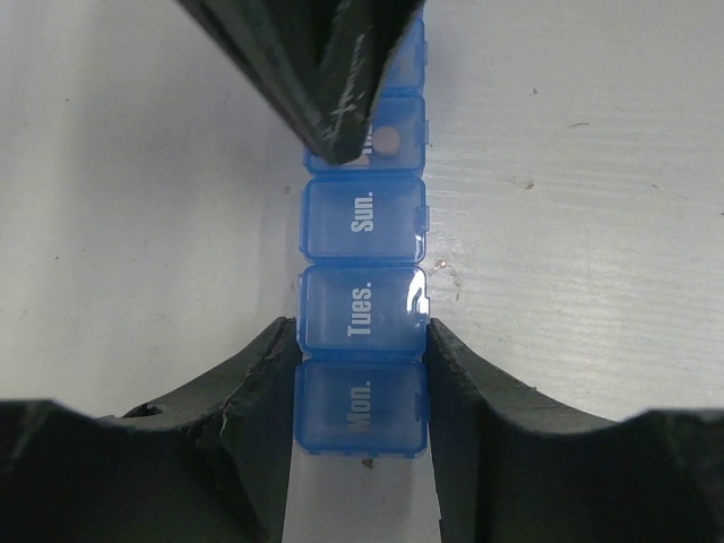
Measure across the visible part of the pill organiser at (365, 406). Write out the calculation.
True size ≈ 2.7 cm
Opposite edges: (361, 361), (361, 454)
Size in the image = 454 - 361 = 93 px
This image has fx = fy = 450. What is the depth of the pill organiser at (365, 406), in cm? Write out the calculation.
Distance = focal length × true size / size in the image = 450 × 2.7 / 93 = 13.1 cm
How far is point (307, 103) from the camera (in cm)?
9.2
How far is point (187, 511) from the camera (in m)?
0.06
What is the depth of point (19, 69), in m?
0.18
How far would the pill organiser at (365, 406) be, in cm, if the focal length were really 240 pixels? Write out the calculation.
Distance = focal length × true size / size in the image = 240 × 2.7 / 93 = 7.0 cm
